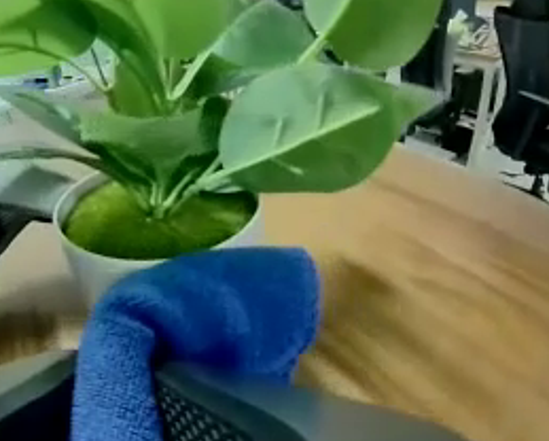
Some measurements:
Let me check the distance from point column 352, row 291 to the blue cloth located at column 174, row 340. Write numbers in words.
=> six inches
For this image, is the blue cloth located at column 174, row 340 less than 7 inches away from the camera? Yes or no?
=> yes
How far apart are point column 393, row 227 and point column 280, row 3 in real space, point to point? Write numbers in words.
=> twenty-four inches
I'd like to know which is nearer the camera: point column 316, row 397 or point column 280, row 3.
=> point column 316, row 397
